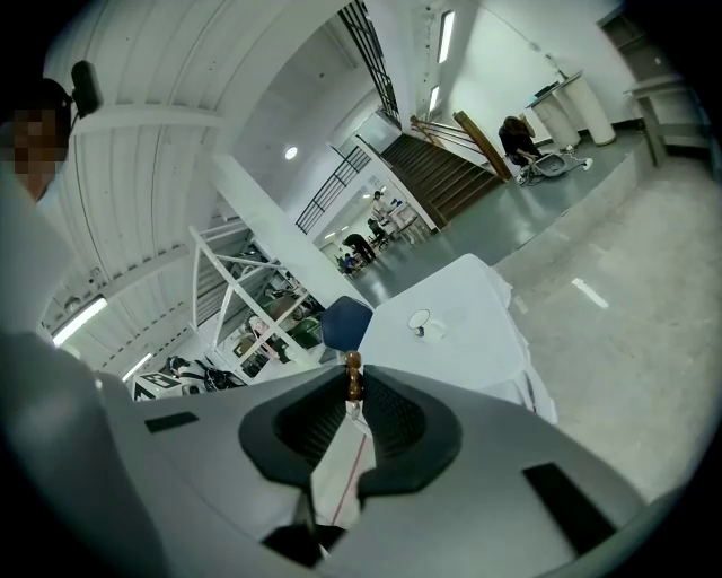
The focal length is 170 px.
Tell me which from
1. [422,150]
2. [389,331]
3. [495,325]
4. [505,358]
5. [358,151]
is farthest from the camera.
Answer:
[358,151]

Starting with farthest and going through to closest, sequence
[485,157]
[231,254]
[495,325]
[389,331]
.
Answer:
[485,157], [231,254], [389,331], [495,325]

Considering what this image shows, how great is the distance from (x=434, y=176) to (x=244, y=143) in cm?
568.6

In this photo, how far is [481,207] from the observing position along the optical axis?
207.7cm

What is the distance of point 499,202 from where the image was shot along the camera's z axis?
172.8 centimetres

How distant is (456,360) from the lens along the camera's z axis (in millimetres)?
384

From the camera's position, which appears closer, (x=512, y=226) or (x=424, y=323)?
(x=424, y=323)

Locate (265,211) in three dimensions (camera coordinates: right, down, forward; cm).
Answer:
(-81.9, -66.8, 132.9)

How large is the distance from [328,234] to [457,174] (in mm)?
5628

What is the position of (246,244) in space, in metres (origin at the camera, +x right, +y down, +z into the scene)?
(-1.239, -0.478, 1.668)

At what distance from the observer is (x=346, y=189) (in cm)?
624.8

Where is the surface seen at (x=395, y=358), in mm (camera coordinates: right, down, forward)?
(127, 247, 568)

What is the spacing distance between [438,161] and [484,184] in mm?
1642

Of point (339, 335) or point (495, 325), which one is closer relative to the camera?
point (495, 325)

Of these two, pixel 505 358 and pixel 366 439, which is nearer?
pixel 505 358

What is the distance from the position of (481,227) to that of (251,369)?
5.913 m

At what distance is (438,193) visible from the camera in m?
3.064

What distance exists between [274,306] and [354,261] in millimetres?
4868

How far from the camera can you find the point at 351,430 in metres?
1.207

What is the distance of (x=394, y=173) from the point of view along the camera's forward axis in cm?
250.3

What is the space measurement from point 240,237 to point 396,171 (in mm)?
2503

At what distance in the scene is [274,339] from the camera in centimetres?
160.0

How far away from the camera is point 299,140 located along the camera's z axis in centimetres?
502.2
